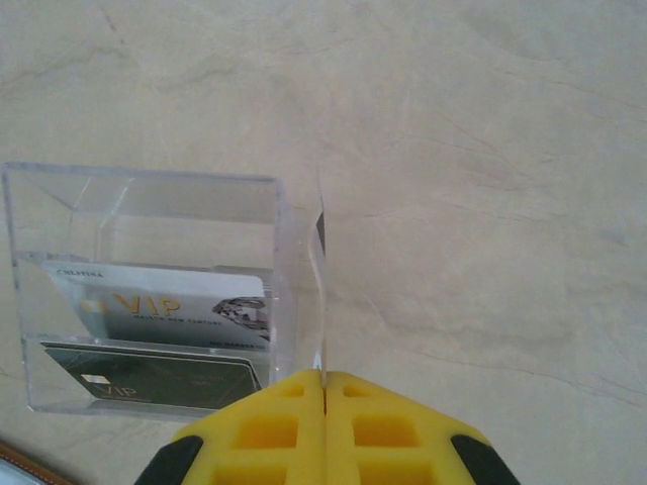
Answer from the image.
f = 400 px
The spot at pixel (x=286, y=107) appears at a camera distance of 199 mm.
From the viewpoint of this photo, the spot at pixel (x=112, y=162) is 204 mm away.
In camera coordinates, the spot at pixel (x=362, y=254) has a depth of 199 mm.
